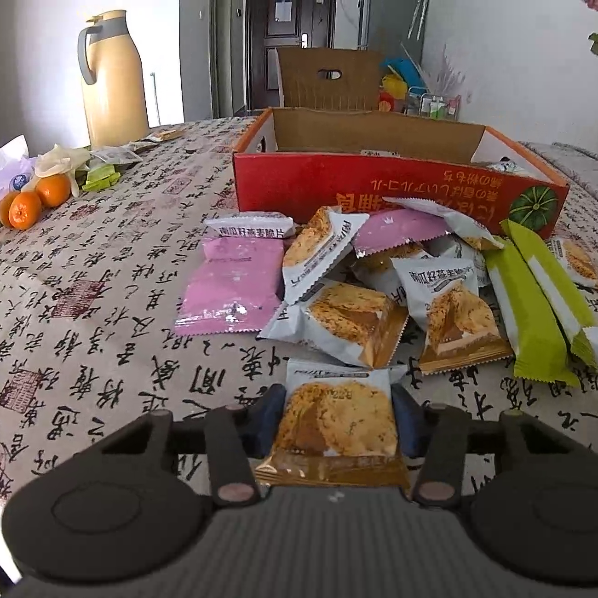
1. If the pink packet @ (x=230, y=293) and the yellow thermos jug were packed in a box in reverse order from how the photo shows them, which side would the pink packet @ (x=230, y=293) be on, left or right?
Left
2. Pushing the yellow thermos jug from its left side in the image, would it travel toward the middle or the edge of the photo?
The middle
3. With two side-by-side cameras at this spot, which would have the smaller pixel offset between views: the pink packet @ (x=230, y=293) or the yellow thermos jug?
The yellow thermos jug
